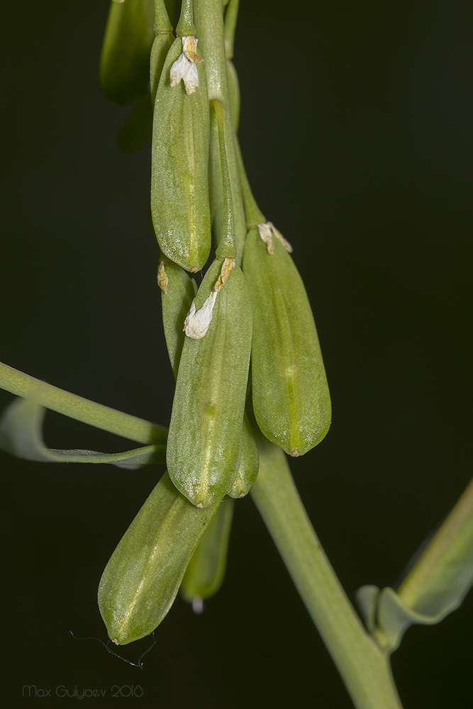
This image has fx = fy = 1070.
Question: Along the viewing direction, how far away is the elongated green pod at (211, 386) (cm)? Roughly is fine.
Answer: The camera is 6 cm from the elongated green pod at (211, 386).

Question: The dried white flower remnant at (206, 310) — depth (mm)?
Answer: About 59 mm.

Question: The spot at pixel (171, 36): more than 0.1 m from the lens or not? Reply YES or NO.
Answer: NO

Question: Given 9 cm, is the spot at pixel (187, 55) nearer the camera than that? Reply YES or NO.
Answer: YES

